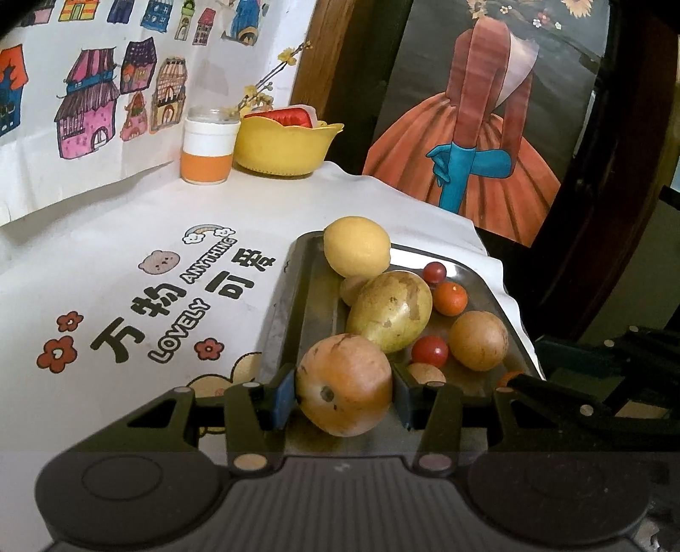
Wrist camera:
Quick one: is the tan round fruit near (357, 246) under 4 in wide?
yes
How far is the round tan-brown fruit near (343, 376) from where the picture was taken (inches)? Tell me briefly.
Maybe 5.1 in.
